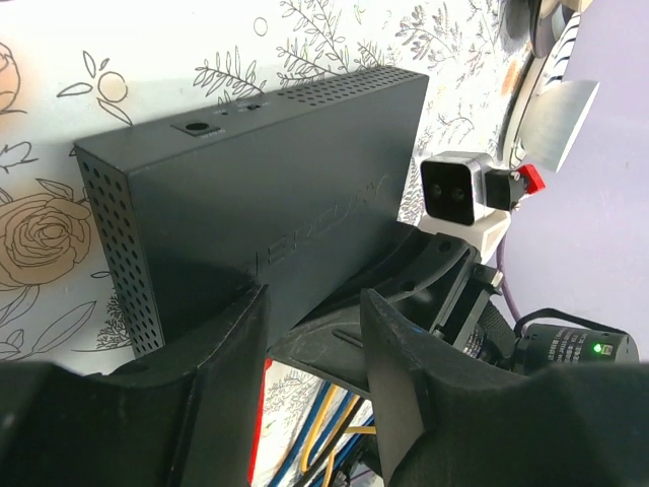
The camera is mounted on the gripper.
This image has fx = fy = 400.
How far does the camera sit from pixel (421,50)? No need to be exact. 23 cm
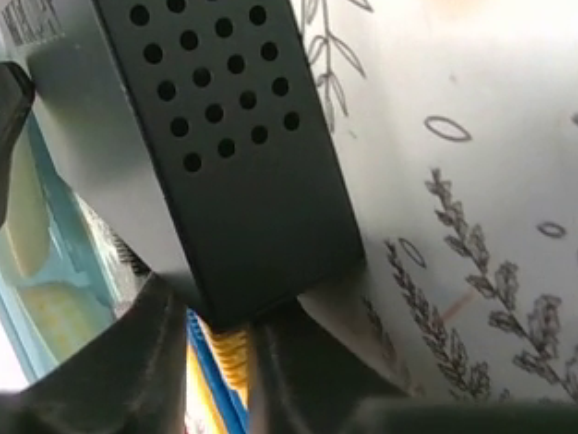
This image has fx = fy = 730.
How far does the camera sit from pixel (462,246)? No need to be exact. 8 cm
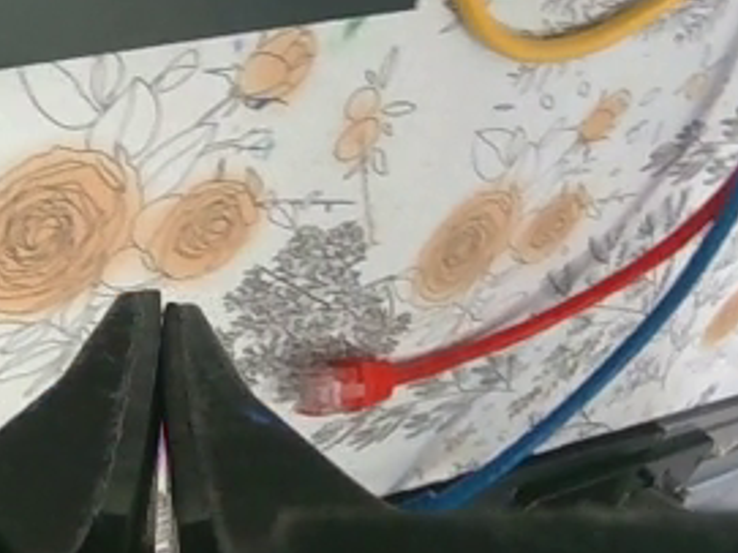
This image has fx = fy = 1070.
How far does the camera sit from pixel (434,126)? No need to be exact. 27 cm
